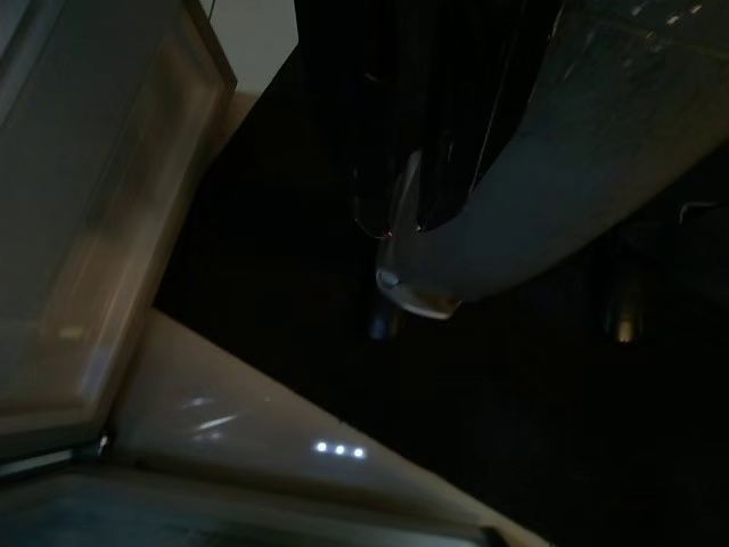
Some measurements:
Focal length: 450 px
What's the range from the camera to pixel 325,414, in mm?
around 576 mm
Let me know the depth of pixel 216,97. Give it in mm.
around 644 mm
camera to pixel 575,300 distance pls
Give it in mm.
around 574 mm
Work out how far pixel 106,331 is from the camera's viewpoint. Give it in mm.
around 534 mm
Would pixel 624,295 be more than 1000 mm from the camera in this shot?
no
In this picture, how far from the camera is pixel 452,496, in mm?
around 543 mm
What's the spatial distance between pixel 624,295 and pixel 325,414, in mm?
around 410 mm
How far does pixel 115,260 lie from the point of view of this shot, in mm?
around 524 mm
